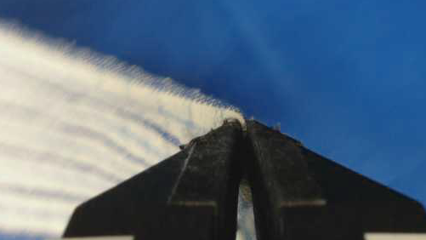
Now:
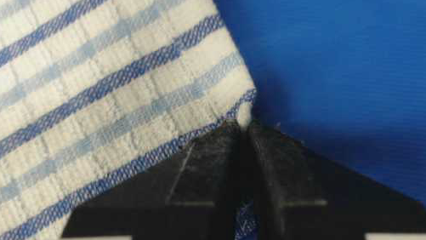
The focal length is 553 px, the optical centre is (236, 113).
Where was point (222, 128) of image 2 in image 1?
on the gripper
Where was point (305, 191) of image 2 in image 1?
on the gripper
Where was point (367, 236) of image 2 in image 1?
on the gripper
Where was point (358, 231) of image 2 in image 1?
on the gripper
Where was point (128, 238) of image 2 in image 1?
on the gripper
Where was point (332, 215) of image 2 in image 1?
on the gripper
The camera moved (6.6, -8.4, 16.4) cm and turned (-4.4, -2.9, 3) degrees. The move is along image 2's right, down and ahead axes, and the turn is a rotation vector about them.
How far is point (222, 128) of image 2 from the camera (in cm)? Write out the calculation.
Match in image 1: it moves with the camera, so can't triangulate
Estimated depth ~ 14.2 cm
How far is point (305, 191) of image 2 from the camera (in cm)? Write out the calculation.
Match in image 1: it moves with the camera, so can't triangulate
Estimated depth ~ 9.6 cm
